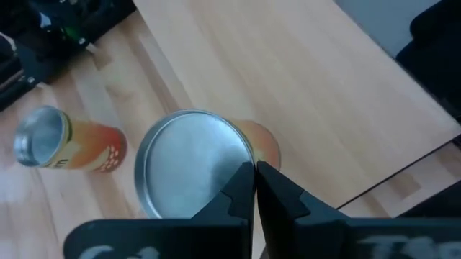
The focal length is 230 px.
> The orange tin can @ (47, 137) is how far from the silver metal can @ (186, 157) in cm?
22.7 cm.
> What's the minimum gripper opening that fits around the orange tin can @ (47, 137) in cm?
5.6 cm.
